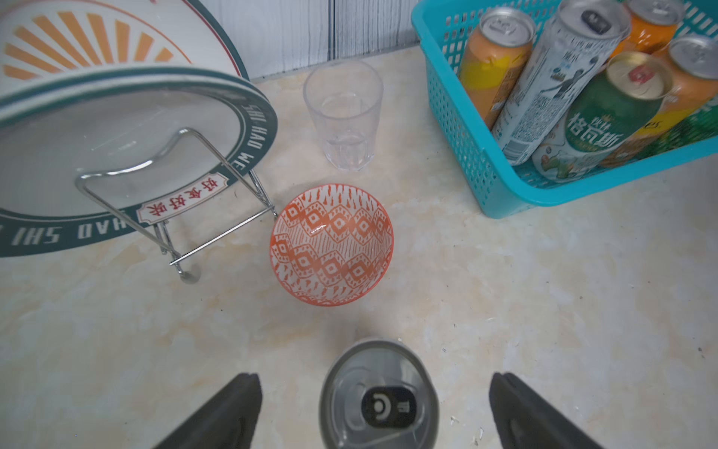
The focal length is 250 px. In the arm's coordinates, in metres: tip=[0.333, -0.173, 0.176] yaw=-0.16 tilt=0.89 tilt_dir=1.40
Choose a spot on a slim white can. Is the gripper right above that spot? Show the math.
Slim white can: pixel (379, 388)
Spot straight below the gripper: (367, 376)
Offset right in the picture ≈ 0.005 m
Offset up in the picture ≈ -0.004 m
Picture right, in the arm's axes = (cos(yaw), sin(yaw)) = (cos(-0.16), sin(-0.16)) = (0.987, -0.159)
Picture up, in the arm's axes = (-sin(yaw), cos(yaw)) = (0.159, 0.987)
Move = offset right × picture right + offset up × picture up = 0.005 × (0.987, -0.159) + (-0.004) × (0.159, 0.987) = (0.004, -0.005) m
Goal = tip + move = (0.333, -0.173) + (0.004, -0.005) = (0.337, -0.178) m
Distance to move = √(0.004² + (-0.005)²) = 0.006 m
Lined up (within 0.02 m)? 0.006 < 0.02, so yes
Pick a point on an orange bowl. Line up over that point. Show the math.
Orange bowl: pixel (331, 245)
Spot straight below the gripper: (367, 376)
Offset right in the picture ≈ -0.038 m
Offset up in the picture ≈ 0.112 m
Picture right, in the arm's axes = (cos(yaw), sin(yaw)) = (cos(-0.16), sin(-0.16)) = (0.987, -0.159)
Picture up, in the arm's axes = (-sin(yaw), cos(yaw)) = (0.159, 0.987)
Move = offset right × picture right + offset up × picture up = -0.038 × (0.987, -0.159) + 0.112 × (0.159, 0.987) = (-0.020, 0.117) m
Goal = tip + move = (0.333, -0.173) + (-0.020, 0.117) = (0.313, -0.056) m
Distance to move = √((-0.020)² + 0.117²) = 0.119 m
Lined up before moving (within 0.02 m)? 0.119 ≥ 0.02, so no
